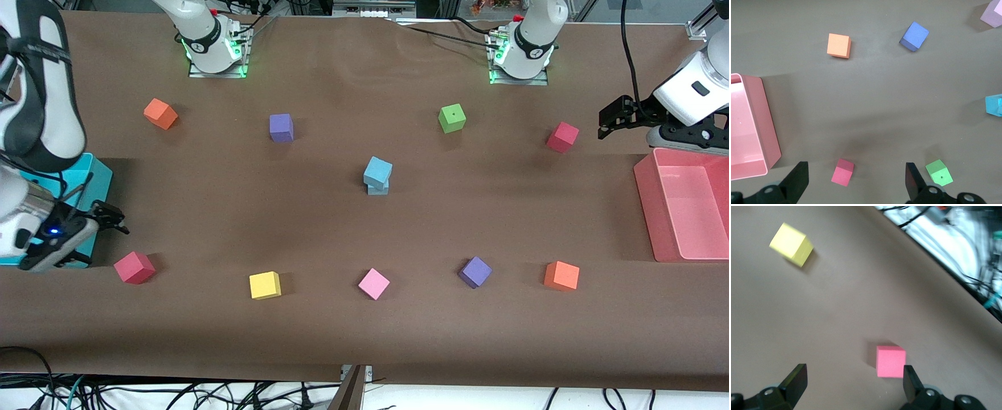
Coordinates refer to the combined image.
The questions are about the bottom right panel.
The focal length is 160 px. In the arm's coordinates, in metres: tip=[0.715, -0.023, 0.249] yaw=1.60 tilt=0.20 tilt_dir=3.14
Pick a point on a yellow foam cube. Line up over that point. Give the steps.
Yellow foam cube: at (791, 243)
Where the gripper would land: (861, 341)
Gap right in the image ≈ -0.157 m
Gap up in the image ≈ 0.227 m
Image right, in the arm's axes = (cos(yaw), sin(yaw)) = (cos(1.60), sin(1.60)) = (-0.029, 1.000)
Image up, in the arm's axes = (-sin(yaw), cos(yaw)) = (-1.000, -0.029)
Move = gap right * image right + gap up * image up = -0.157 * (-0.029, 1.000) + 0.227 * (-1.000, -0.029) = (-0.222, -0.164) m
Goal = tip + move = (0.715, -0.023) + (-0.222, -0.164) = (0.493, -0.187) m
Distance to move = sqrt((-0.222)^2 + (-0.164)^2) = 0.276 m
Lined up to begin with (within 0.02 m)? 0.276 >= 0.02, so no
